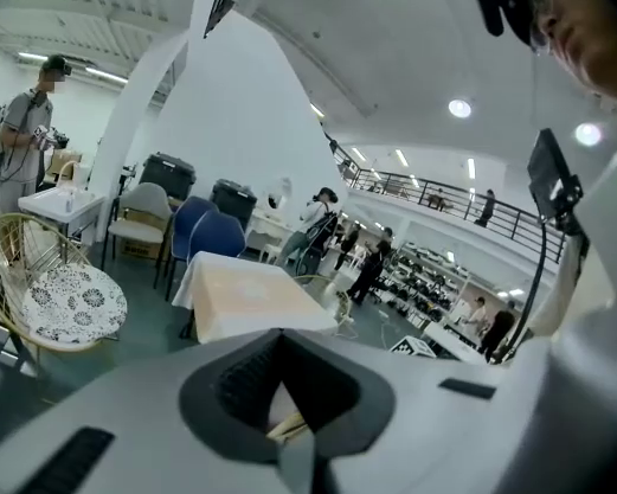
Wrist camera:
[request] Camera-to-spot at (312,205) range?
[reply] 2.03 m.
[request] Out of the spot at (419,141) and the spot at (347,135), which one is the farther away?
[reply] The spot at (347,135).
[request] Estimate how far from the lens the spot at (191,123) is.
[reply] 1.76 m.
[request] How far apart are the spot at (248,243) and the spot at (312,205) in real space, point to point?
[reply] 1.32 m.
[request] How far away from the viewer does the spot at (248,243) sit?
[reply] 2.76 m.
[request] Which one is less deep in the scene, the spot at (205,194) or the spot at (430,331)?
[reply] The spot at (430,331).
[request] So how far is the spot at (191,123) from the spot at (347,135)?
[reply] 5.59 m.
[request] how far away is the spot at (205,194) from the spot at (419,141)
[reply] 5.87 m.
